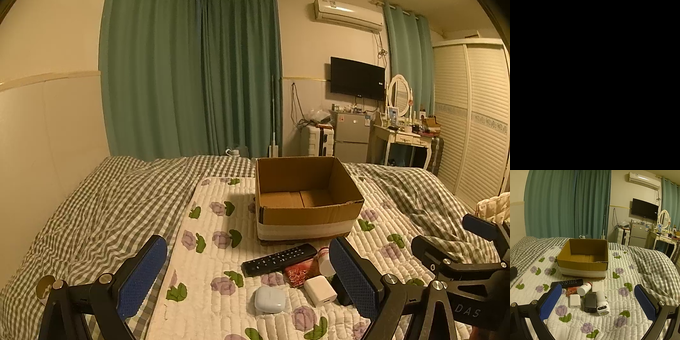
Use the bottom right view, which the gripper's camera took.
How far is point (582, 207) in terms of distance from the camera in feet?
6.93

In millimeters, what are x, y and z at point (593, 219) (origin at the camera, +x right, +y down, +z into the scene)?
(-57, -941, 2205)

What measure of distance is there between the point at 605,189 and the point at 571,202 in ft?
3.14

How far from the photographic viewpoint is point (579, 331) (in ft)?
0.61

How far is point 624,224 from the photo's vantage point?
5.667 ft

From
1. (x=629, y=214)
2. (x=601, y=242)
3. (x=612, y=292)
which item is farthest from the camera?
(x=629, y=214)

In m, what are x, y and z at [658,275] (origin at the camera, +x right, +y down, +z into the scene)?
(0.283, 0.088, 0.305)

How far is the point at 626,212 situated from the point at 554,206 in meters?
1.66

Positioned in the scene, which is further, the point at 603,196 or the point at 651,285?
the point at 603,196

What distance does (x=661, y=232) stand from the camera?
160.2 centimetres

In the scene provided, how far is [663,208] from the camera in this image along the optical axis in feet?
5.01

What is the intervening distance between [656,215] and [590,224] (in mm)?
1849

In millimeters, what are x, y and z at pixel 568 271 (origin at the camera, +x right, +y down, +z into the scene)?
(-116, 72, 369)

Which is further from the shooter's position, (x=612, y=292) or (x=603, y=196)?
(x=603, y=196)

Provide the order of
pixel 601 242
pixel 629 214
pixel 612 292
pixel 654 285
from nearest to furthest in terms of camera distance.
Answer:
pixel 654 285, pixel 612 292, pixel 601 242, pixel 629 214

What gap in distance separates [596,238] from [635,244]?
1074mm

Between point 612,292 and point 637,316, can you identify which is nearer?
point 637,316

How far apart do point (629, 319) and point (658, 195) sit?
2743 millimetres

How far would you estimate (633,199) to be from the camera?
1668 millimetres

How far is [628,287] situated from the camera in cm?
32.5

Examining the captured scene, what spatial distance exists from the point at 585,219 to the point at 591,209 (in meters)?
0.32

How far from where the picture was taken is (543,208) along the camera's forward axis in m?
1.08

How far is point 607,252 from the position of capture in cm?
40.5
